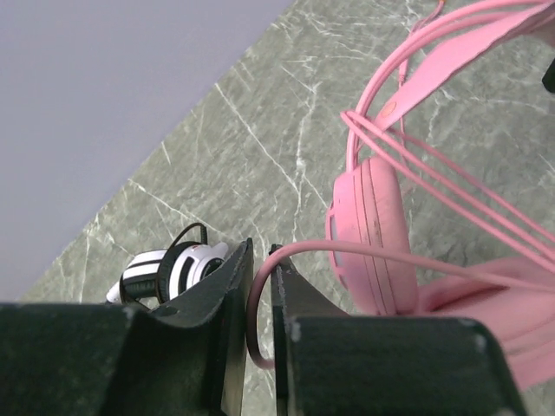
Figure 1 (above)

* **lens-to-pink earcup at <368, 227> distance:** 0.197 m
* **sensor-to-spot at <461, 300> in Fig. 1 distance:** 0.203 m
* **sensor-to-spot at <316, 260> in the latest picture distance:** 0.427 m
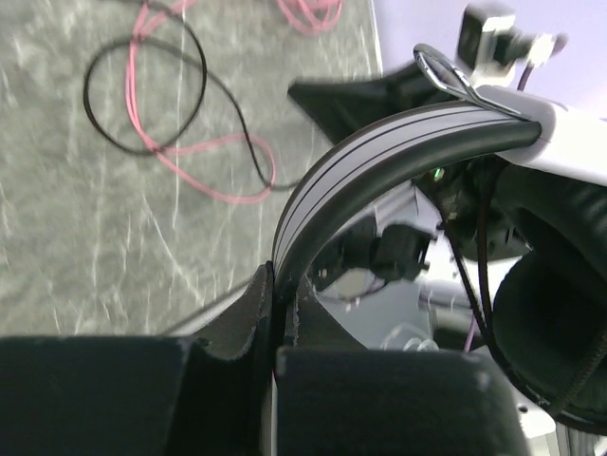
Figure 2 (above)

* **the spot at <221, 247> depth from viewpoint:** 0.462 m
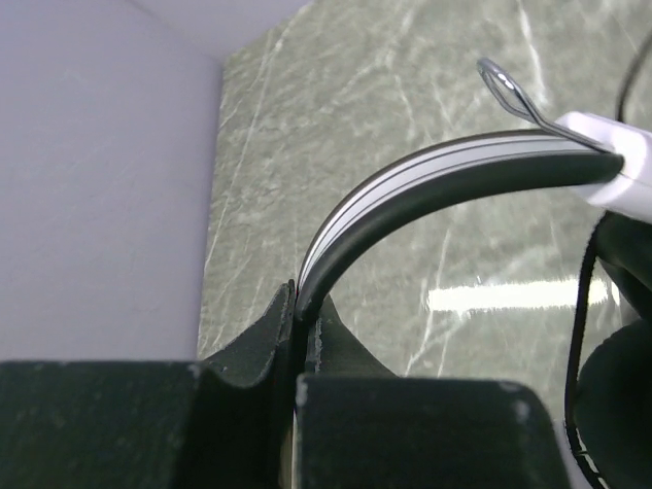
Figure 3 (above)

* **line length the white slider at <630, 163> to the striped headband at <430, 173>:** 0.046 m
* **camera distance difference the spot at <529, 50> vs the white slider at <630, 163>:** 0.264 m
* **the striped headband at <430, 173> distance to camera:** 0.101 m
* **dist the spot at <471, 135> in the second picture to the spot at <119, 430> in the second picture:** 0.103 m
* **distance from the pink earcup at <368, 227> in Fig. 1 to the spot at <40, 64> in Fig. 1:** 0.500 m
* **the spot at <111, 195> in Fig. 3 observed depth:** 0.531 m
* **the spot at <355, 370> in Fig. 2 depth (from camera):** 0.034 m
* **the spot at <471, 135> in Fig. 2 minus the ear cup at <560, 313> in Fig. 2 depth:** -0.075 m
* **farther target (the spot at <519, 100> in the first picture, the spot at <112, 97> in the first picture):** the spot at <112, 97> in the first picture
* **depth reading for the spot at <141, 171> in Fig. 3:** 0.567 m
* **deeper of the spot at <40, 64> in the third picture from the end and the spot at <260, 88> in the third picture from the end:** the spot at <260, 88> in the third picture from the end
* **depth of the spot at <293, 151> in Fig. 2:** 0.551 m
